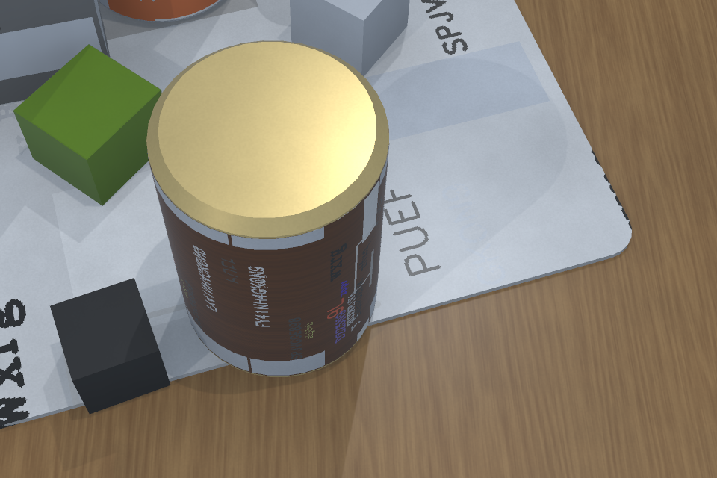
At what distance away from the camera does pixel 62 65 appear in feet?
1.473

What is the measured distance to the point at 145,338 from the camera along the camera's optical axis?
372mm

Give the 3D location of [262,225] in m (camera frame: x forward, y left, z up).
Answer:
(0.306, 0.028, 0.004)

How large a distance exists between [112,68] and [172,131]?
0.404 ft

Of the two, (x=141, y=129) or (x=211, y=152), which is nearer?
(x=211, y=152)

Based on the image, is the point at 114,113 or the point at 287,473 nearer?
the point at 287,473

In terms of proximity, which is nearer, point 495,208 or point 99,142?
point 99,142

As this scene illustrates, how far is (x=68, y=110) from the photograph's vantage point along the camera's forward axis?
0.418m

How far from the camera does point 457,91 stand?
47.0 cm

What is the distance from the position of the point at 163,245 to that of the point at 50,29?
99 mm

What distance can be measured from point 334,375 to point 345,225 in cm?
10.2

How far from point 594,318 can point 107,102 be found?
8.26 inches

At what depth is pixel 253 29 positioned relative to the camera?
48.5 cm

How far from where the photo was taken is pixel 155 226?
0.431m

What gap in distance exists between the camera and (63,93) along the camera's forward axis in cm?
42.2

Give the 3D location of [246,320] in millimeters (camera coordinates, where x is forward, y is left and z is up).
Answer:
(356, 37, -27)

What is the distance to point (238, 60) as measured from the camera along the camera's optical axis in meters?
0.335
